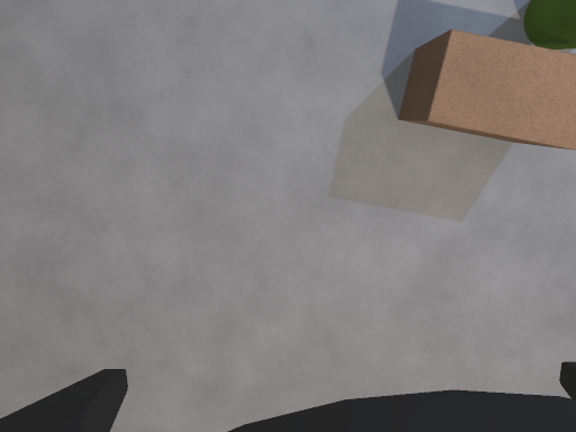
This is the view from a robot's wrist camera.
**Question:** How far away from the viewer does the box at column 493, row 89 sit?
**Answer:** It's 32.1 cm away.

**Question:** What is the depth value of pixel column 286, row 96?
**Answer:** Depth: 42.0 cm.

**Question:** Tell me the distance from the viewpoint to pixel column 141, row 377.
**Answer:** 50.0 cm, roughly.

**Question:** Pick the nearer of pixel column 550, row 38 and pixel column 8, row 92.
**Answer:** Pixel column 550, row 38 is nearer the lens.

